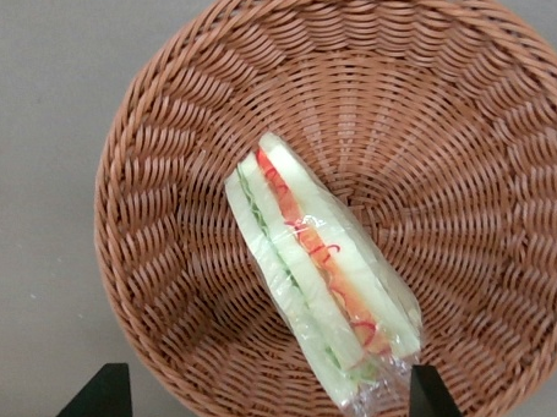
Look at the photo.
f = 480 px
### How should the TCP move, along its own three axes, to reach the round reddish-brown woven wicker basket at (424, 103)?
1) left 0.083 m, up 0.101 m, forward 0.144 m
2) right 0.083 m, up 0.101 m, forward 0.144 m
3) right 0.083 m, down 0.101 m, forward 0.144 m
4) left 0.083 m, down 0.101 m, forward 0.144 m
2

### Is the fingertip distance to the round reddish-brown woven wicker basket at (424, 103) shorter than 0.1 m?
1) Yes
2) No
2

